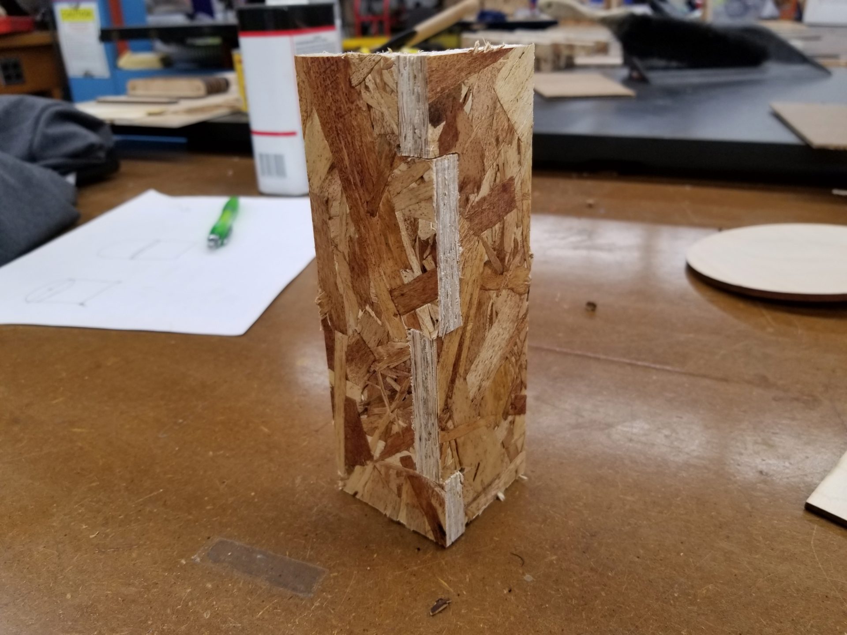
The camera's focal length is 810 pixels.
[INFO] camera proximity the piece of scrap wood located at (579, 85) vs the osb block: The osb block
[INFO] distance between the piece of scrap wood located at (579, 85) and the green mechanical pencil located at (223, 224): 57.7 centimeters
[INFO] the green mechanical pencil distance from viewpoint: 71.1 centimeters
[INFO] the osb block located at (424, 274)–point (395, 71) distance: 8.6 centimeters
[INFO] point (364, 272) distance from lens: 37.6 centimeters
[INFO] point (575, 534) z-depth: 39.4 centimeters
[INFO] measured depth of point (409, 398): 38.7 centimeters
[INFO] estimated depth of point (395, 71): 33.0 centimeters
